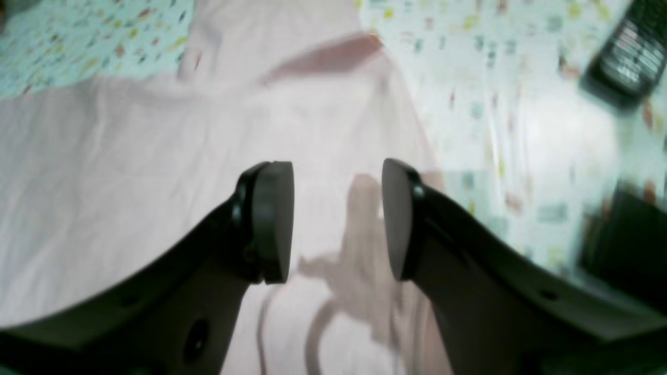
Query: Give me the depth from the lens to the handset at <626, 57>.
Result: around 21.4 centimeters
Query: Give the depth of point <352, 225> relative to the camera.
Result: around 22.8 centimeters
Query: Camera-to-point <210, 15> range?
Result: around 32.1 centimeters
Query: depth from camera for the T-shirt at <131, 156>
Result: around 27.7 centimeters
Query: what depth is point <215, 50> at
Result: around 30.4 centimeters
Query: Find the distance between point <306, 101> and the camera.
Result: around 27.1 centimeters
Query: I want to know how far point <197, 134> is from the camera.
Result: around 27.5 centimeters
